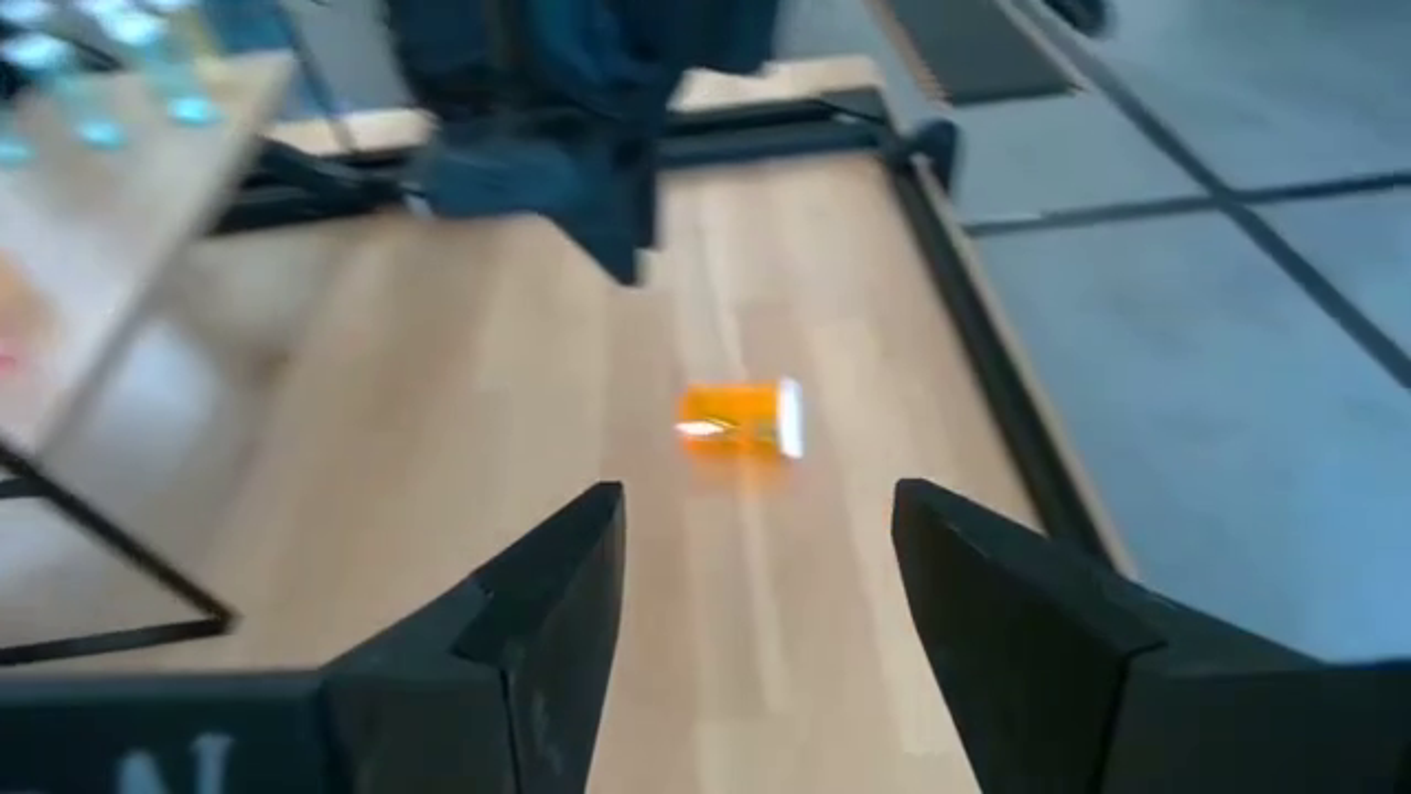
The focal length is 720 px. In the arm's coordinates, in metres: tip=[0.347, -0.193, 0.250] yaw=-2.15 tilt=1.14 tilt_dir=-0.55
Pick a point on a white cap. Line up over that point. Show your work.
White cap: pixel (792, 420)
Spot straight below the gripper: below the picture
Offset right in the picture ≈ 0.027 m
Offset up in the picture ≈ 0.234 m
Picture right, in the arm's axes = (cos(yaw), sin(yaw)) = (cos(-2.15), sin(-2.15)) = (-0.547, -0.837)
Picture up, in the arm's axes = (-sin(yaw), cos(yaw)) = (0.837, -0.547)
Move = offset right · picture right + offset up · picture up = 0.027 · (-0.547, -0.837) + 0.234 · (0.837, -0.547) = (0.181, -0.151) m
Goal = tip + move = (0.347, -0.193) + (0.181, -0.151) = (0.528, -0.344) m
Length of the move = √(0.181² + (-0.151)²) = 0.236 m
Lined up already (within 0.02 m)? 0.236 ≥ 0.02, so no
